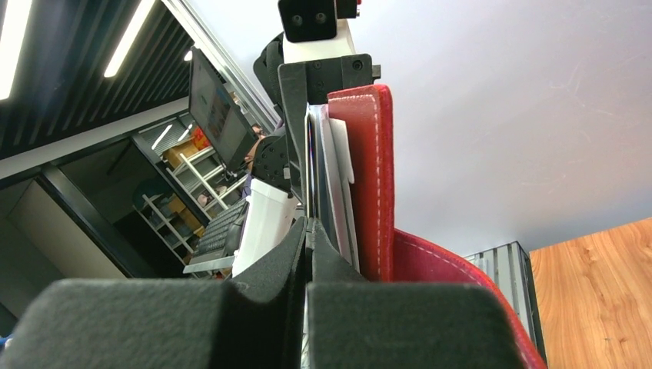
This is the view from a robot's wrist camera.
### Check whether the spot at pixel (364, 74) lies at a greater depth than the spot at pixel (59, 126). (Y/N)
N.

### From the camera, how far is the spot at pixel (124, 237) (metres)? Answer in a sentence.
Seen from the camera, the spot at pixel (124, 237) lies at a depth of 3.71 meters.

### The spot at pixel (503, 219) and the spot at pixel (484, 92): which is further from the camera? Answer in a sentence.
Ranking the spot at pixel (503, 219) and the spot at pixel (484, 92) by depth, the farther comes out as the spot at pixel (503, 219).

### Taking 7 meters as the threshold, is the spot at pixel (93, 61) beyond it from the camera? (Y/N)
N.

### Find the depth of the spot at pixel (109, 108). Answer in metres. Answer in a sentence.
The range from the camera to the spot at pixel (109, 108) is 3.76 meters.

